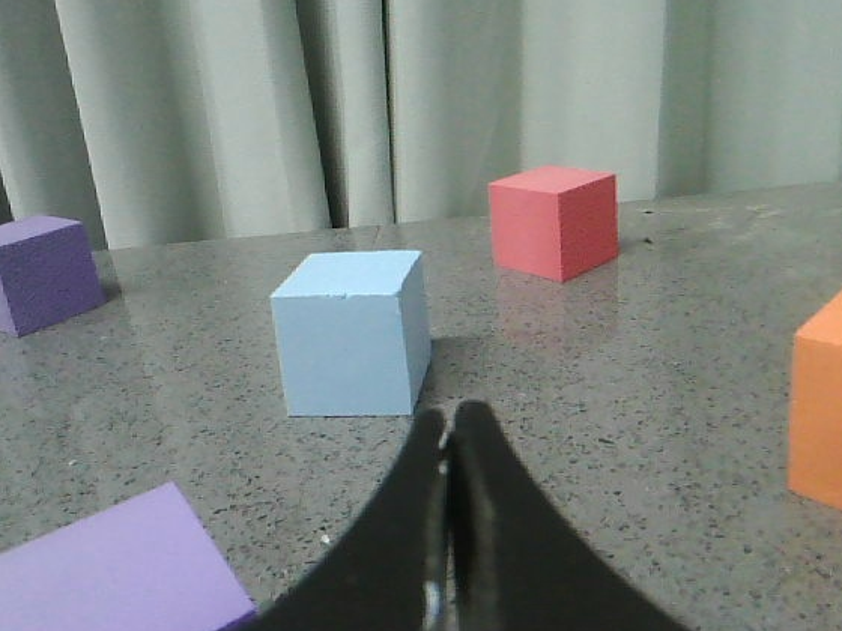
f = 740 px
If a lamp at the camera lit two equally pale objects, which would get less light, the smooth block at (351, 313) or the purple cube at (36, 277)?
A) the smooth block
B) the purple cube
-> B
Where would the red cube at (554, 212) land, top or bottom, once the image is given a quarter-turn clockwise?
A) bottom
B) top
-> A
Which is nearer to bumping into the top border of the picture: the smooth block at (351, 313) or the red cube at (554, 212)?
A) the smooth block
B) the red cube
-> B
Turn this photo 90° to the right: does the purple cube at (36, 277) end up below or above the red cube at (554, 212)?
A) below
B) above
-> B
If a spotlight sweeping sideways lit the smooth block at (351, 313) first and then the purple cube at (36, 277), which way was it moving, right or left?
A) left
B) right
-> A
